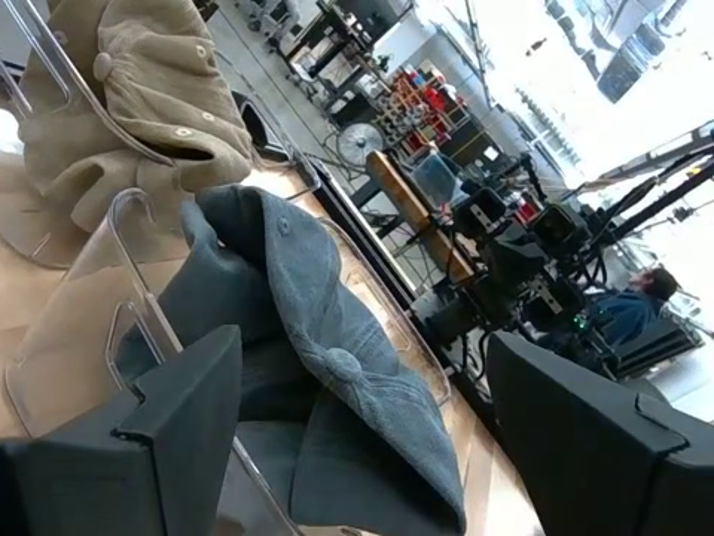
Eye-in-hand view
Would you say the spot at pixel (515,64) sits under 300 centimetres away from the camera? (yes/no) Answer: No.
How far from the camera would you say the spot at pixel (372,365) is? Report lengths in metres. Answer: 0.242 metres.
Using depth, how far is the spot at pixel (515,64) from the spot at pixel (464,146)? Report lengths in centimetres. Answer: 94.2 centimetres.
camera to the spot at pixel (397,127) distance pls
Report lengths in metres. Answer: 4.714 metres.
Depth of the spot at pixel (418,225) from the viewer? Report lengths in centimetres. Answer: 181.6 centimetres.
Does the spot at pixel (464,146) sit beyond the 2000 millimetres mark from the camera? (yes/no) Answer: Yes.
